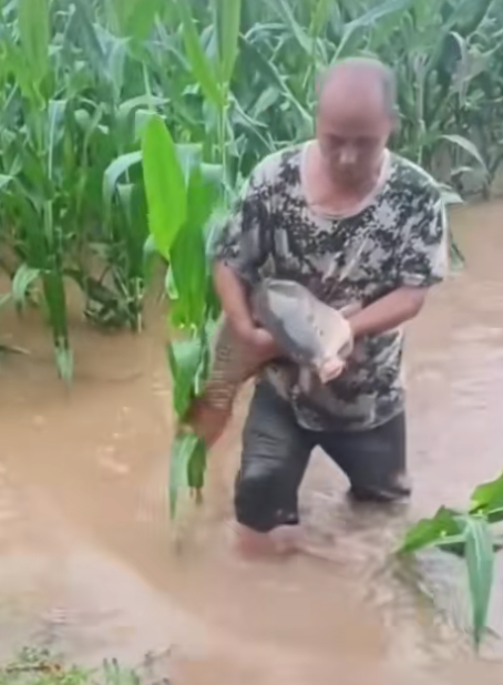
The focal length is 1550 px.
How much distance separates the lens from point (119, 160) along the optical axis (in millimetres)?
2691

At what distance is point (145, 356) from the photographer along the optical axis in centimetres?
296

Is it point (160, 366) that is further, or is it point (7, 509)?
point (160, 366)

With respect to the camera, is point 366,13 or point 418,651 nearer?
point 418,651

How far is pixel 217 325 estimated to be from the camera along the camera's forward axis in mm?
2301

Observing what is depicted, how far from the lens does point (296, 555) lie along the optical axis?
89.7 inches

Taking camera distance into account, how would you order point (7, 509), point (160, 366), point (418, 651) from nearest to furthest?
point (418, 651), point (7, 509), point (160, 366)

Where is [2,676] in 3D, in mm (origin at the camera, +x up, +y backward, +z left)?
(-361, -1673, 269)

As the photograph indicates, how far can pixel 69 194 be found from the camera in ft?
9.47

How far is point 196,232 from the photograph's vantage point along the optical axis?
7.38 ft

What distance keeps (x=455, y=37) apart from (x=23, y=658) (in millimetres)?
2283

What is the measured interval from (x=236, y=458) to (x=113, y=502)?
237mm

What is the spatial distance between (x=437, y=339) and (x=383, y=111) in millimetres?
1124

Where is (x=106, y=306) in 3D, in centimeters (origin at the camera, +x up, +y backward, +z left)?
(7, -303, 28)

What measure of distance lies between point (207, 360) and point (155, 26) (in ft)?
3.65

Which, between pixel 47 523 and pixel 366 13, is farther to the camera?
pixel 366 13

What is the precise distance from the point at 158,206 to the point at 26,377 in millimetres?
736

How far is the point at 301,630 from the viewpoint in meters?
2.09

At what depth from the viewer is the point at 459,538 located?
2.01 metres

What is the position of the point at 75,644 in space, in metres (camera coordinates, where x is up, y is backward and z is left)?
(-0.40, -2.03, 0.23)

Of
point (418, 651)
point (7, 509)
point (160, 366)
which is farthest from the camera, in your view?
point (160, 366)

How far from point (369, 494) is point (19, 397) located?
0.73 meters

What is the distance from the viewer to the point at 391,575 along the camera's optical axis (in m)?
2.22
